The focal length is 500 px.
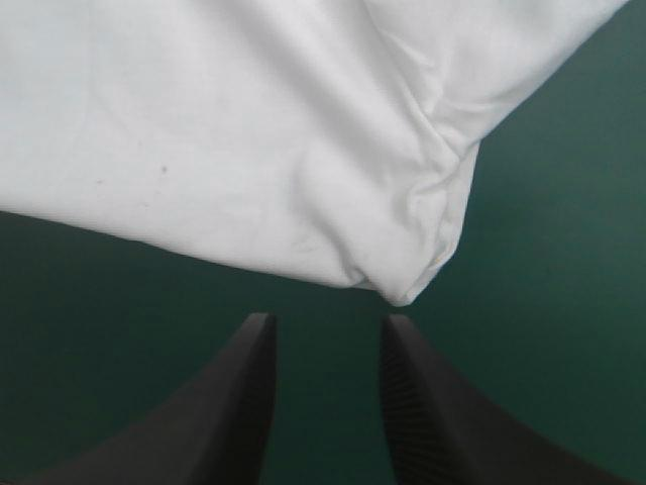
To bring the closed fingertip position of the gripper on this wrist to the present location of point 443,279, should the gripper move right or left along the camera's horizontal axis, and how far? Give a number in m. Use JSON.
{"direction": "right", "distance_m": 0.048}

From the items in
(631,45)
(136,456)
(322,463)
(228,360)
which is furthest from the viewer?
(322,463)

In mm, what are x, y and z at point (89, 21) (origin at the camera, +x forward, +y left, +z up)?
(197, 91, 77)

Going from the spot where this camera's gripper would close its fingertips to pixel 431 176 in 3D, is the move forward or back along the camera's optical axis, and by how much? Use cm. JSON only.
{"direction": "forward", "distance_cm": 5.9}

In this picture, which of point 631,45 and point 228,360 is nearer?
point 228,360

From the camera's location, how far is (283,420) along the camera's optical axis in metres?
0.231

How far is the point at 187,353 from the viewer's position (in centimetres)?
23.2

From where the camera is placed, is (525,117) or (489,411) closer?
(489,411)

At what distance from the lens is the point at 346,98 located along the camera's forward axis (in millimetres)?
185

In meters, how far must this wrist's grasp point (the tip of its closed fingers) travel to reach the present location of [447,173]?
0.087

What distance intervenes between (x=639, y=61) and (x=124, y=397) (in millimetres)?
257

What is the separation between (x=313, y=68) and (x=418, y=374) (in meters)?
0.129

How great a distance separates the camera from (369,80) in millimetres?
181

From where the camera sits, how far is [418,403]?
0.084 m

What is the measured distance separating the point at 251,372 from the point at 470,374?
5.65 inches

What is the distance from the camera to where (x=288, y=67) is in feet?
0.618

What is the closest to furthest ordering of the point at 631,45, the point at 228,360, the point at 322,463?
the point at 228,360 < the point at 631,45 < the point at 322,463

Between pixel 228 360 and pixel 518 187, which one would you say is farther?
pixel 518 187

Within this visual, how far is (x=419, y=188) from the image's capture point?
182 millimetres

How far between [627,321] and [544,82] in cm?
9.6

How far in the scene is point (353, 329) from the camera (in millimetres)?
214

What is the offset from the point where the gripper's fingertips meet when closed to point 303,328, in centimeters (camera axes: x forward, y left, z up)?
(9.6, 1.0, -1.6)

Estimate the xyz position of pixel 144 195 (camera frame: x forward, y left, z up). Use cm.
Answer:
(20.6, 7.3, 1.0)

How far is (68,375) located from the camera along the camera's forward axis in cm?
24.8

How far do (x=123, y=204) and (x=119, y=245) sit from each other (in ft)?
0.087

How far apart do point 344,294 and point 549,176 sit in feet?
0.302

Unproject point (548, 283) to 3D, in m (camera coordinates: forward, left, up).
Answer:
(0.194, -0.087, -0.025)
